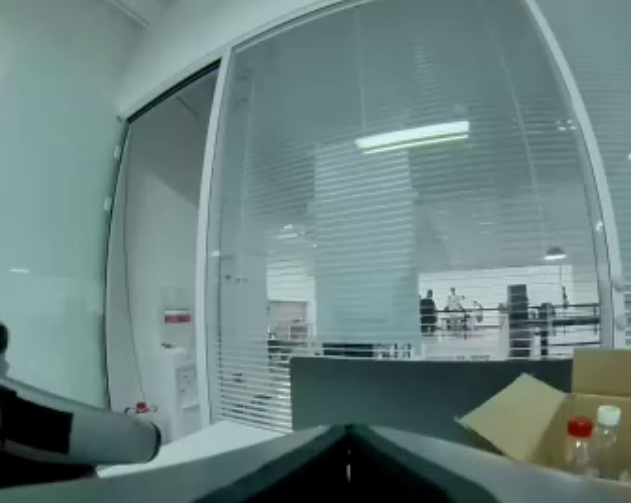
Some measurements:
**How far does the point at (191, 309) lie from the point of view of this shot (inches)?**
89 inches

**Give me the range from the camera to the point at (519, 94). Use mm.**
667 millimetres

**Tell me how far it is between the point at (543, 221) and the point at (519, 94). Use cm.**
40 centimetres

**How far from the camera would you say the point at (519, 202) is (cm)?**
63 centimetres

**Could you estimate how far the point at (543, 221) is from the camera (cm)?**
60 centimetres

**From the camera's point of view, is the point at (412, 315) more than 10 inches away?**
yes

